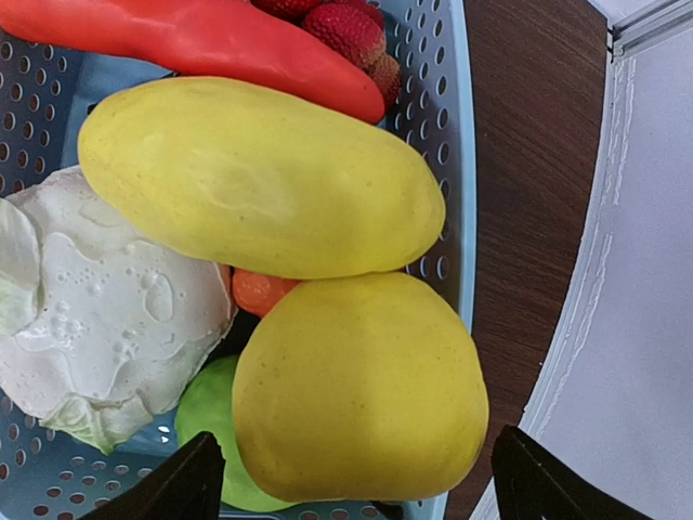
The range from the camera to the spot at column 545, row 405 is 26.4 centimeters.
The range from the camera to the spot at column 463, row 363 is 8.9 centimeters.
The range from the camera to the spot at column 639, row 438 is 17.1 centimeters.
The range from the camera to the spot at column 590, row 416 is 21.8 centimeters.
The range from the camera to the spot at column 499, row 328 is 22.4 centimeters.
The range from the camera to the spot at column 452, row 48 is 12.5 centimeters.
